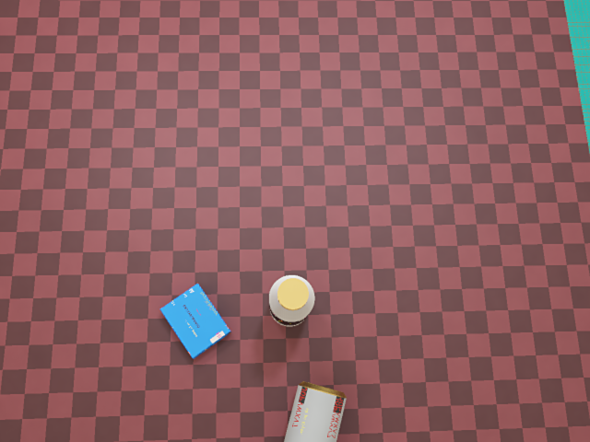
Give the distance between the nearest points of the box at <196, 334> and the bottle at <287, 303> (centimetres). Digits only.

4.9

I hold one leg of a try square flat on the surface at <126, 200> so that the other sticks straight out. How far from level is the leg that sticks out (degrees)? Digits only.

90

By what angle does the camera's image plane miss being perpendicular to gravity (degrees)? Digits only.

15

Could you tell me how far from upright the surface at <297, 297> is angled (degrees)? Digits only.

90

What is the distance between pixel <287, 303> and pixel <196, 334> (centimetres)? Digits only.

14.4

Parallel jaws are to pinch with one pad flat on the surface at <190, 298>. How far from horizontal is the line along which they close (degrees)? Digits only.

90

